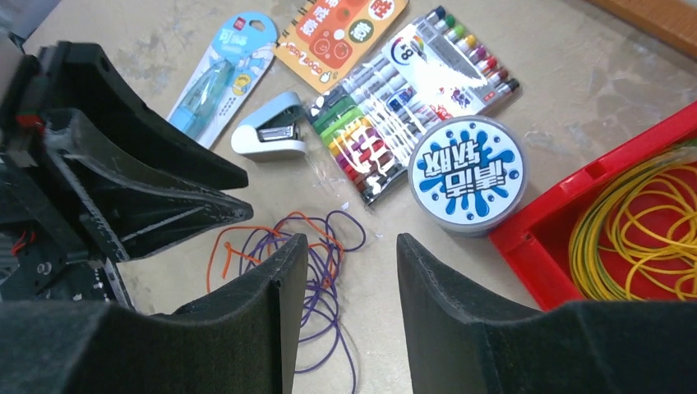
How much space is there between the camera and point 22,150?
0.465ft

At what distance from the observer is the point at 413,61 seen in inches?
10.84

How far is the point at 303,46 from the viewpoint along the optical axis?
0.31 meters

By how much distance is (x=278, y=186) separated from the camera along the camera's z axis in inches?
12.33

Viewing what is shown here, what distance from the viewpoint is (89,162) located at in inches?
5.98

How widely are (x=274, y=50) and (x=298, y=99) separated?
6.2 cm

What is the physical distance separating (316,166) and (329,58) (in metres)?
0.09

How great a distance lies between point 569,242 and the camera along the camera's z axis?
0.707 feet

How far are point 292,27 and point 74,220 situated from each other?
235 mm

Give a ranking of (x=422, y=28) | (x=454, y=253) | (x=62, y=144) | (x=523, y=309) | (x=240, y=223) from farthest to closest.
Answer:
(x=240, y=223)
(x=422, y=28)
(x=454, y=253)
(x=62, y=144)
(x=523, y=309)

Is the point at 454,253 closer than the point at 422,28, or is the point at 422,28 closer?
the point at 454,253

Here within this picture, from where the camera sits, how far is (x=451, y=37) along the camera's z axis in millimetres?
272

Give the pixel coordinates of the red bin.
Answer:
(559, 222)

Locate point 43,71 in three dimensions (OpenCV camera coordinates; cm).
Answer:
(-14.5, -6.1, 16.4)

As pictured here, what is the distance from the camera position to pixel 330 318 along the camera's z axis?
0.28 meters

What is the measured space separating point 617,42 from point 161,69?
16.48 inches

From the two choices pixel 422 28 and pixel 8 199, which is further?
pixel 422 28

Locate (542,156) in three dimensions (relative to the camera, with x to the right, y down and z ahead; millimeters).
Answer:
(131, -32, 247)
